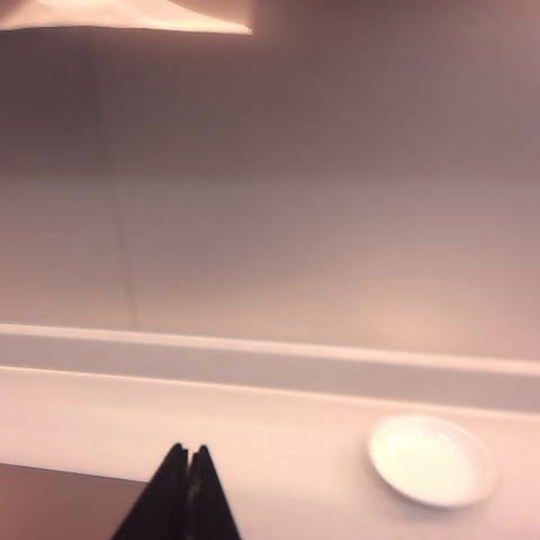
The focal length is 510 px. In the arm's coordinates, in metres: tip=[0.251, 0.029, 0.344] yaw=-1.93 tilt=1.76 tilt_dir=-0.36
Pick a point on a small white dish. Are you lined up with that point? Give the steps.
Small white dish: at (432, 459)
Where the gripper would land if it went straight down: below the picture
Gap right in the picture ≈ 0.168 m
Gap up in the picture ≈ 0.297 m
Picture right, in the arm's axes = (cos(yaw), sin(yaw)) = (cos(-1.93), sin(-1.93)) = (-0.352, -0.936)
Picture up, in the arm's axes = (-sin(yaw), cos(yaw)) = (0.936, -0.352)
Move = gap right · picture right + gap up · picture up = 0.168 · (-0.352, -0.936) + 0.297 · (0.936, -0.352) = (0.219, -0.262) m
Goal = tip + move = (0.251, 0.029) + (0.219, -0.262) = (0.470, -0.233) m
Length of the move = √(0.219² + (-0.262)²) = 0.341 m
Lined up (within 0.02 m)? 0.341 ≥ 0.02, so no
